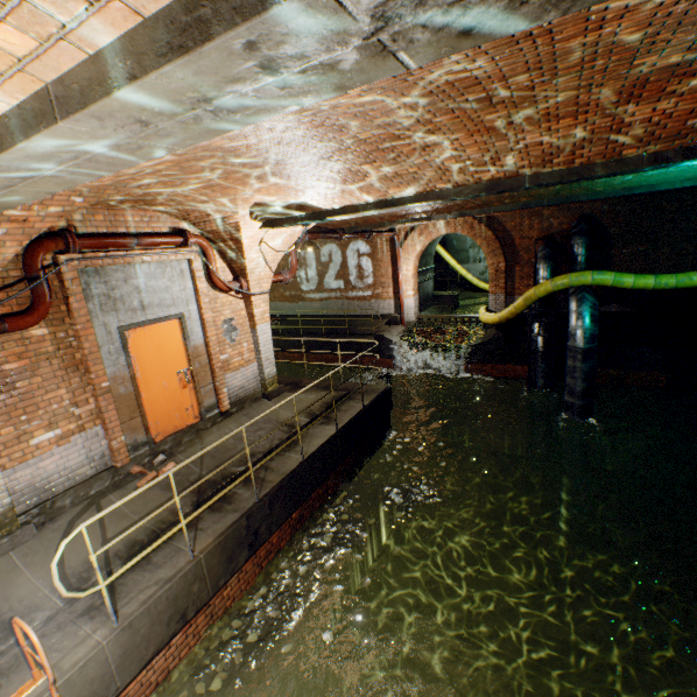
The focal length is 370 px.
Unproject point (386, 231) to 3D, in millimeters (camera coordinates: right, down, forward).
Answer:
(1517, -4676, 14918)

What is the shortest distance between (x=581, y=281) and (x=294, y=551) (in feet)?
33.0

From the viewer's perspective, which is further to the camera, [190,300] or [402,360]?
[402,360]

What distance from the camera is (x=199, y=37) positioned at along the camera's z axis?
1.06 meters

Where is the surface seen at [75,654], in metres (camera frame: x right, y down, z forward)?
(-2.81, 3.15, 3.83)

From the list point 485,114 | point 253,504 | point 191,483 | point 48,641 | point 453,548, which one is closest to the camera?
point 485,114

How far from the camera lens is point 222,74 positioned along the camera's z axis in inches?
47.6

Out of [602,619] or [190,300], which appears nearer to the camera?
[190,300]

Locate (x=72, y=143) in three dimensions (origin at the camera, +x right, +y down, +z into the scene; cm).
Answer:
(-125, -92, 169)

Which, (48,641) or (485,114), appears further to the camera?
(48,641)

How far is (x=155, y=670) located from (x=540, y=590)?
9.36 metres

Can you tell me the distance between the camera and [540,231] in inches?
534

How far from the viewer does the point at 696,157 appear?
4.15 meters

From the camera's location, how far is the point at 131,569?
4863 mm

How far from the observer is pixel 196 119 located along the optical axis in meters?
1.56

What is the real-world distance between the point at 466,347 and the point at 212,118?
1309 centimetres

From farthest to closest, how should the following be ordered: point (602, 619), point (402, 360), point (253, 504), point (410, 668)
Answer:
point (402, 360) > point (602, 619) > point (410, 668) > point (253, 504)

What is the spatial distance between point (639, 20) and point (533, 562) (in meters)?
12.2

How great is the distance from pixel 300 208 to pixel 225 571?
5807 millimetres

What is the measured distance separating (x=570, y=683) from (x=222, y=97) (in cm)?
1107

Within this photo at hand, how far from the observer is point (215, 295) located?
7.86m

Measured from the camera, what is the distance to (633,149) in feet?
13.9

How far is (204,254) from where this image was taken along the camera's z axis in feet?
24.6
